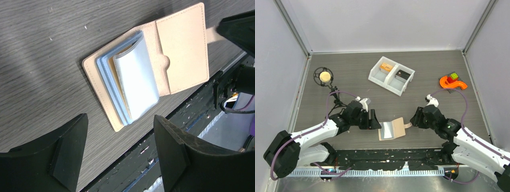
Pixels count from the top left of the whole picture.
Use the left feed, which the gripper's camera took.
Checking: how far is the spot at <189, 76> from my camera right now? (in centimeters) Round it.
The spot at <189, 76> sits about 23 cm away.
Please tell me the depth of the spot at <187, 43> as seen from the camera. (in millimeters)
The camera is 208 mm from the spot at <187, 43>.
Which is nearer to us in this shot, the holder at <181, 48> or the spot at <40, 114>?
I'd say the spot at <40, 114>.
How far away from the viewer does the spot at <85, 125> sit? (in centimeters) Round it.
Close to 14 cm.
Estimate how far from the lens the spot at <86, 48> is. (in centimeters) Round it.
Looks like 17 cm.
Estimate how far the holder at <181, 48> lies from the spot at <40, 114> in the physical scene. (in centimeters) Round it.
They're about 17 cm apart.
